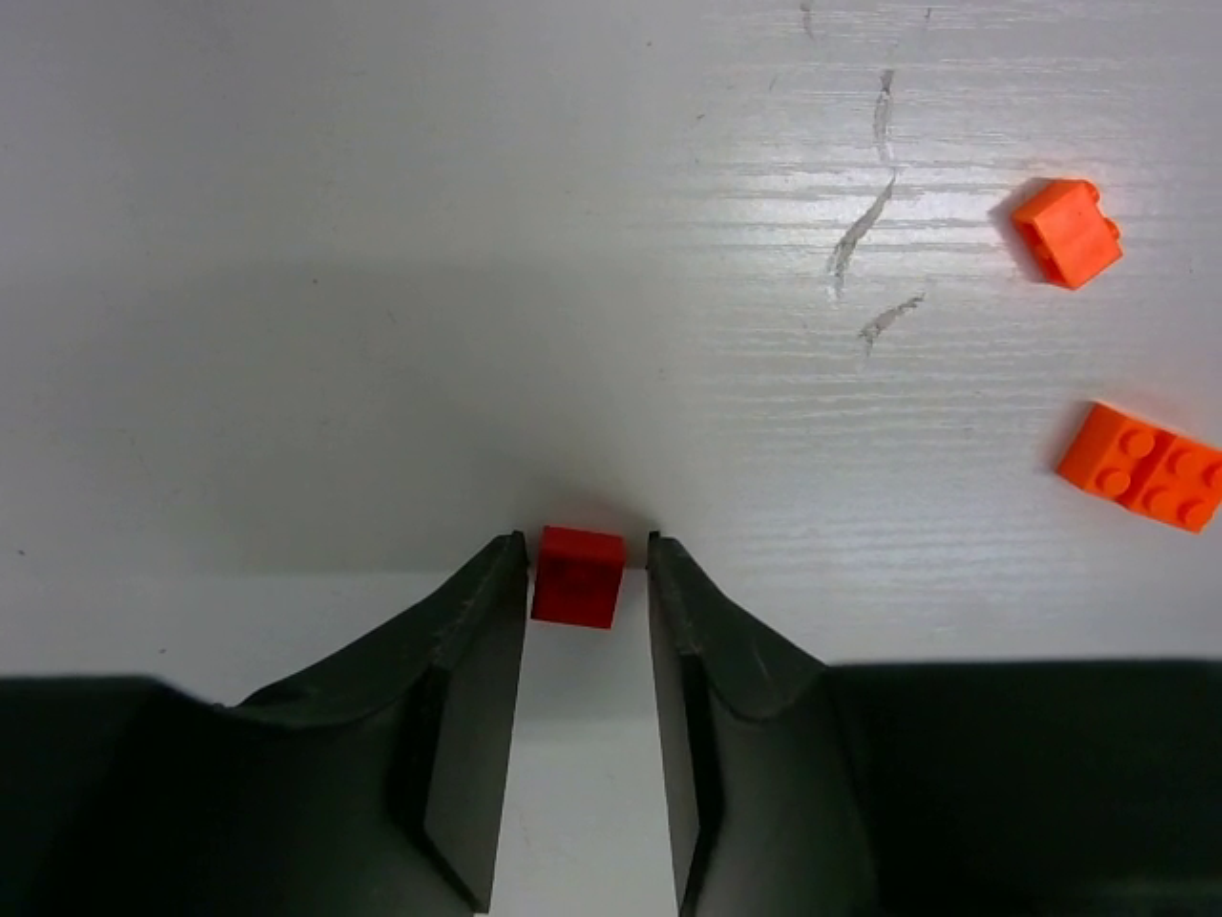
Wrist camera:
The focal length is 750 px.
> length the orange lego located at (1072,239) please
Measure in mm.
approximately 17 mm
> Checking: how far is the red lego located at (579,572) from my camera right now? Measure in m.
approximately 0.144 m
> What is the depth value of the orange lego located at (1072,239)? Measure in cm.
approximately 12.5 cm
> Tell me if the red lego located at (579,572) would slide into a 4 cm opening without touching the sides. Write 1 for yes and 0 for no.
1
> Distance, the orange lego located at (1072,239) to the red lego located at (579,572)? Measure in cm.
approximately 10.4 cm
